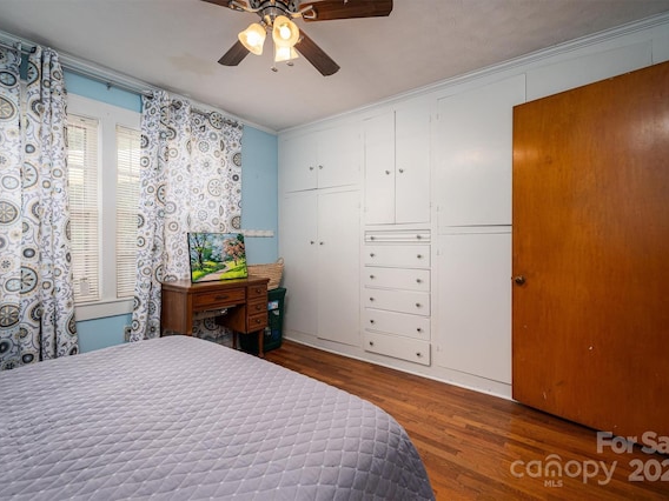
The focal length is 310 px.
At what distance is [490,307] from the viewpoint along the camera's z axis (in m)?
2.44

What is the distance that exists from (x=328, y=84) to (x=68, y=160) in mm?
2100

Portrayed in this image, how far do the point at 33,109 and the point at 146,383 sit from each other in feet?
7.18

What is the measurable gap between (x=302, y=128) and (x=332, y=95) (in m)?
0.85

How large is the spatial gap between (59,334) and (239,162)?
218 centimetres

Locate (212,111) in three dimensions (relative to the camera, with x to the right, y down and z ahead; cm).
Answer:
(-125, -143, 323)

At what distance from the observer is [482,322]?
2.48m

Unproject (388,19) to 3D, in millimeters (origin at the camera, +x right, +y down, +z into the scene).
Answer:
(326, -1402, 1882)

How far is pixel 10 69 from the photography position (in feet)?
6.93

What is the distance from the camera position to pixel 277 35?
61.0 inches

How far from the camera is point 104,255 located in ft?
8.41

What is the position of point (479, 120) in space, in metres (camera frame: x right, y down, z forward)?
(1.17, -1.05, 2.49)

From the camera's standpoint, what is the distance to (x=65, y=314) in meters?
2.27

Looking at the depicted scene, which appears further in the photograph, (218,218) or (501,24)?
(218,218)

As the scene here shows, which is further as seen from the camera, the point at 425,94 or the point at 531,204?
the point at 425,94

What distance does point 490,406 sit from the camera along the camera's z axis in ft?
7.46

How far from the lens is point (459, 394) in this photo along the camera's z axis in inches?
97.2

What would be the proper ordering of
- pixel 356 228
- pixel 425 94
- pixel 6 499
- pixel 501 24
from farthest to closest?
pixel 356 228 > pixel 425 94 > pixel 501 24 > pixel 6 499

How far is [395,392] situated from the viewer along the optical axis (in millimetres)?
2532

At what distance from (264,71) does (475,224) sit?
6.86ft

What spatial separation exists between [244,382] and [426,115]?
259 cm

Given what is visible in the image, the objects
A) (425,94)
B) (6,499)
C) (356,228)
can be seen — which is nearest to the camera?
(6,499)
